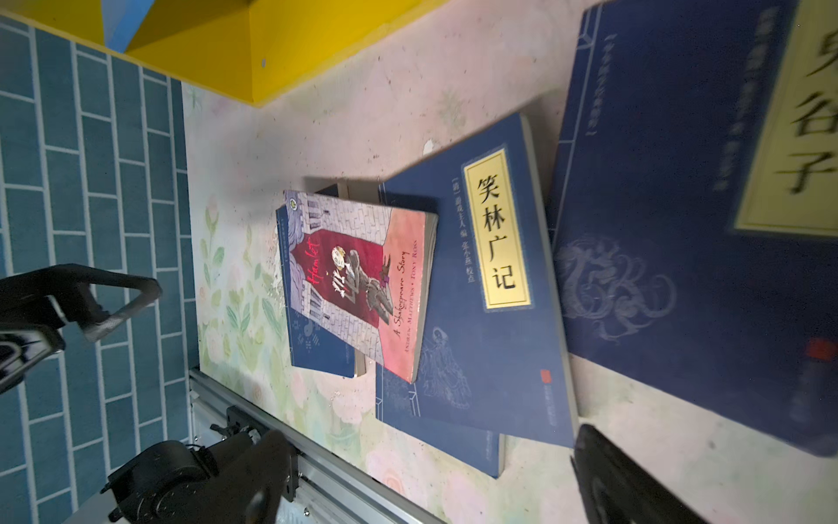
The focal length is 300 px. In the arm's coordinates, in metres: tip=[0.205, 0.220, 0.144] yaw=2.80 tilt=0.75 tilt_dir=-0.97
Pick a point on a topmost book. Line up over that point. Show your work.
Topmost book: pixel (359, 252)
Going straight down, the gripper lands at: (533, 350)
Gap right in the picture: about -0.153 m
Gap up in the picture: about 0.057 m
Picture right, in the arm's axes = (cos(yaw), sin(yaw)) = (cos(2.80), sin(2.80)) = (-0.942, 0.335)
Picture up, in the arm's axes = (-sin(yaw), cos(yaw)) = (-0.335, -0.942)
Move = gap right * picture right + gap up * picture up = -0.153 * (-0.942, 0.335) + 0.057 * (-0.335, -0.942) = (0.125, -0.105) m
Target = tip + move = (0.205, 0.220) + (0.125, -0.105) = (0.330, 0.115) m
Distance to move = sqrt(0.125^2 + (-0.105)^2) = 0.163 m
Already lined up (within 0.02 m)? 0.163 >= 0.02, so no
